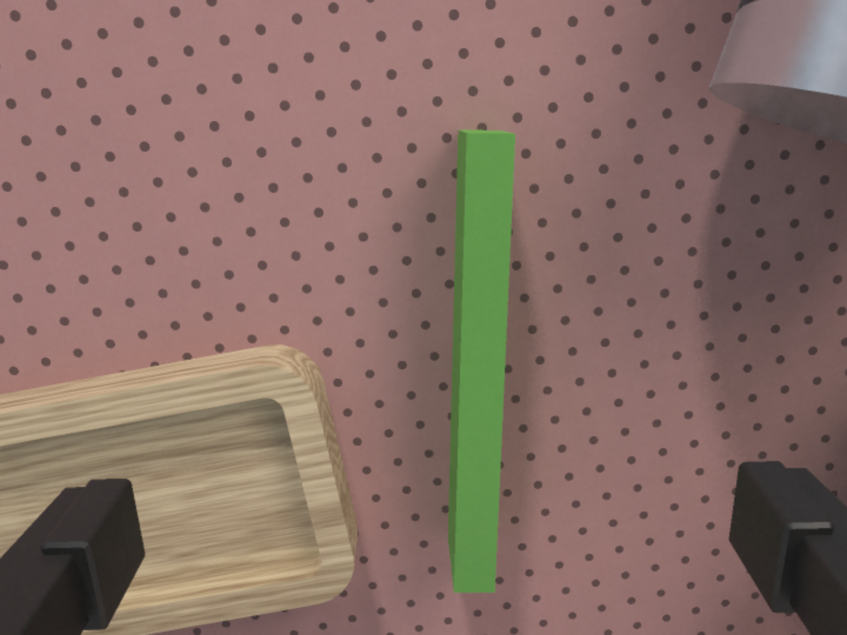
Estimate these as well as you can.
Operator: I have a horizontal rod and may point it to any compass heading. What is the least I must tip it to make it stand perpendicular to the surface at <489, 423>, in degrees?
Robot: 90
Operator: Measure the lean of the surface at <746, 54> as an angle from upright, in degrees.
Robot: 7
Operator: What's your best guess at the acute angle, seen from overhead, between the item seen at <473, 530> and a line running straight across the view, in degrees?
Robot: 89
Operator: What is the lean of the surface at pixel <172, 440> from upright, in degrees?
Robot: 90
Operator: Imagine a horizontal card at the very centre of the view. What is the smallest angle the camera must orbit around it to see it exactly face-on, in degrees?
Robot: 16
